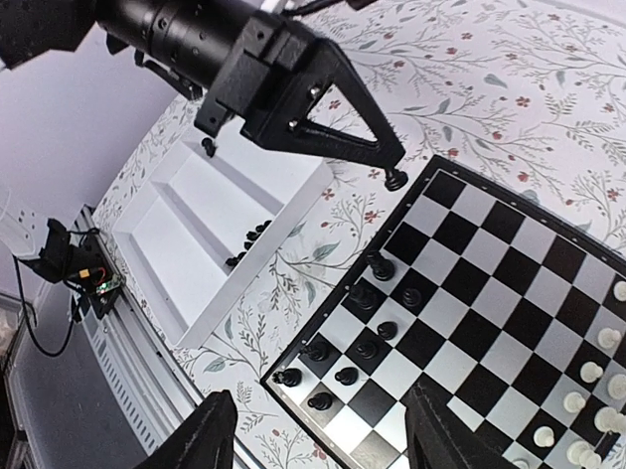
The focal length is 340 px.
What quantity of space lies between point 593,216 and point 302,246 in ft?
0.97

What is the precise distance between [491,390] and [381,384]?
0.294 ft

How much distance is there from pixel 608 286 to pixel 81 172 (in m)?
0.85

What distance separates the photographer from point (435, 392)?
234 mm

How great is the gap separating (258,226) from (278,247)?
37 millimetres

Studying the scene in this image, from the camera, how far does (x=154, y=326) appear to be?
0.41 meters

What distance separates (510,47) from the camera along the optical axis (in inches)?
13.36

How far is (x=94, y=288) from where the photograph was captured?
0.48 meters

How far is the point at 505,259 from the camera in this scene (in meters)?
0.25

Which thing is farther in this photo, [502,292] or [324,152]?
[502,292]

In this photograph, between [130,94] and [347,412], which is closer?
[347,412]

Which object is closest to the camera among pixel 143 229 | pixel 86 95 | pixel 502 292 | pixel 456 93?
pixel 502 292

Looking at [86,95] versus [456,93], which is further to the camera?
[86,95]

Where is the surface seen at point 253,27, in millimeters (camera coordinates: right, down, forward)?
(-25, -87, 123)

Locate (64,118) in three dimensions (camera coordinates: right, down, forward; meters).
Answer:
(-0.495, -0.229, 0.522)

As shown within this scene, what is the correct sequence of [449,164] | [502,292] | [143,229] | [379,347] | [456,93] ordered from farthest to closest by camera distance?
[143,229] > [456,93] > [449,164] > [379,347] > [502,292]

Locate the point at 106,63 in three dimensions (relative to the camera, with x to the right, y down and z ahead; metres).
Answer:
(-0.414, -0.343, 0.534)

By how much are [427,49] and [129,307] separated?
55.8 cm

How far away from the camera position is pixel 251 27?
123mm

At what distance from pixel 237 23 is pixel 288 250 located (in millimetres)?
250

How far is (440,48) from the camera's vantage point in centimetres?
38.5

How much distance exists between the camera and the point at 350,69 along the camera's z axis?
0.505 feet

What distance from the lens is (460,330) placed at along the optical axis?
0.24 m
